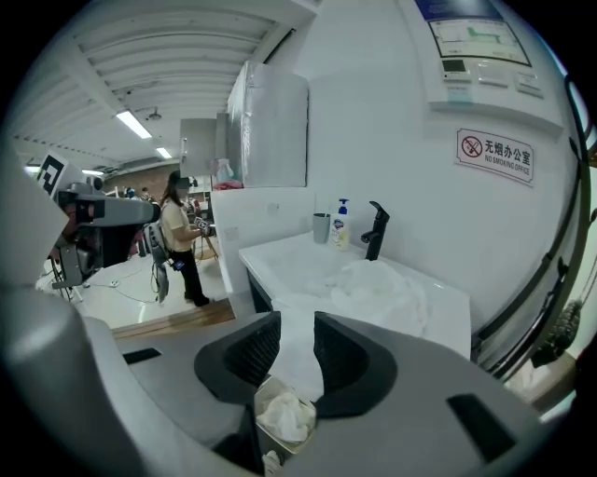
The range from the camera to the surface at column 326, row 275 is 42 centimetres.
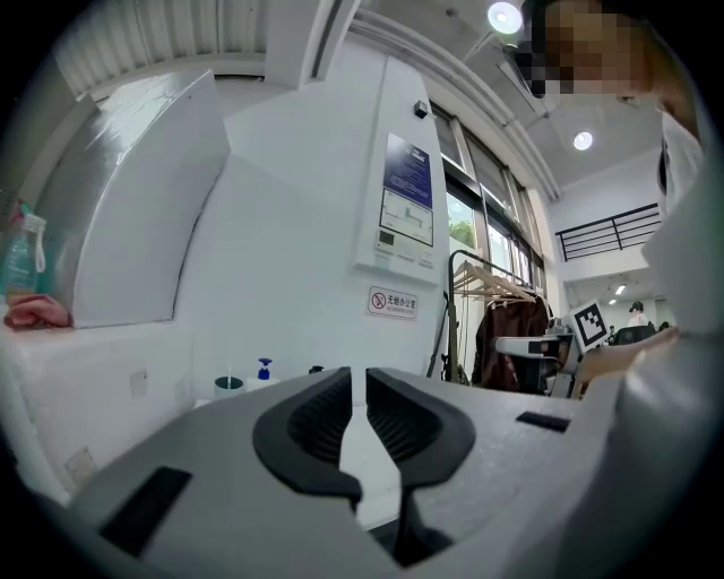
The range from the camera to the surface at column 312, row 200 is 63 centimetres.
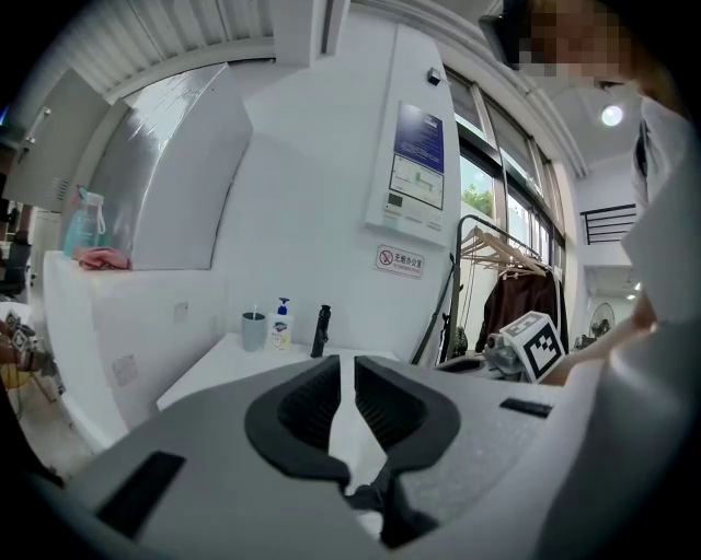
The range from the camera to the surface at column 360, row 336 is 72 centimetres.
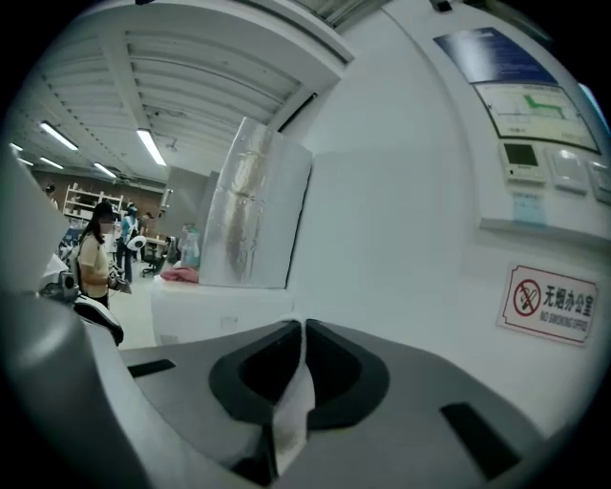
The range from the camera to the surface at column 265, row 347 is 7 centimetres.
